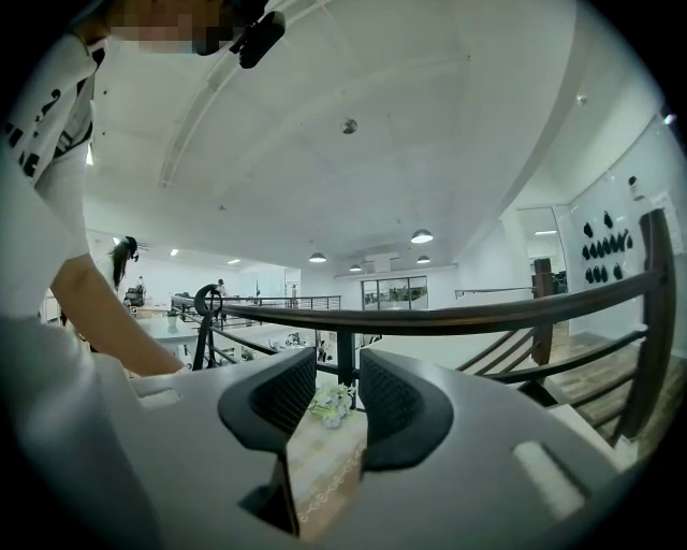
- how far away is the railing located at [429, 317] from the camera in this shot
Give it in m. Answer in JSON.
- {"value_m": 0.423}
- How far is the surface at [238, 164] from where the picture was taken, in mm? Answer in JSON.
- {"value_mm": 2451}
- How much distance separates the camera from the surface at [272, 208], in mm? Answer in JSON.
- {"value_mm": 3791}
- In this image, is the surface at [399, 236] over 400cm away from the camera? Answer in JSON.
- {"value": true}
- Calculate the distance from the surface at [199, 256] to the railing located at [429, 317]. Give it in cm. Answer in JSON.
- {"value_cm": 583.8}
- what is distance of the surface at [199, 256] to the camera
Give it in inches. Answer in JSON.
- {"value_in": 157.6}
